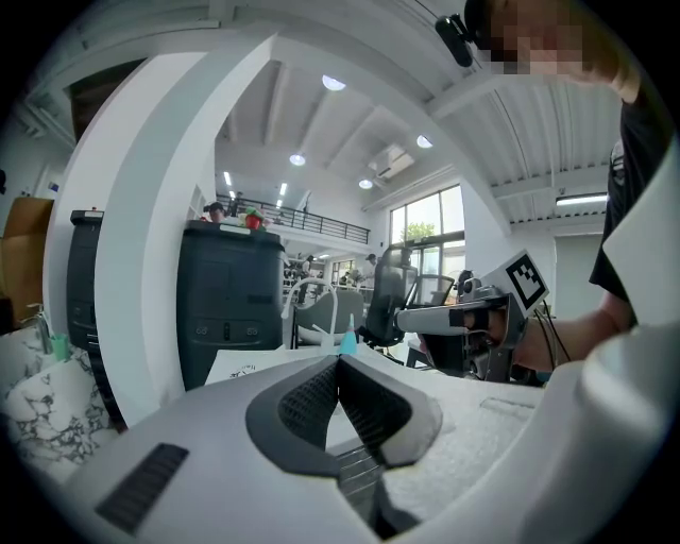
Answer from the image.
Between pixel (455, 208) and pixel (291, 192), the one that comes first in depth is pixel (455, 208).
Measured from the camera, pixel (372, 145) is 15.0 feet away.
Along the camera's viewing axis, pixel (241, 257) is 2.3 feet out.
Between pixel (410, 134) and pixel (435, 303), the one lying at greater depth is pixel (410, 134).
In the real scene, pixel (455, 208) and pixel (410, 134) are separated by 9.4 feet, point to point.
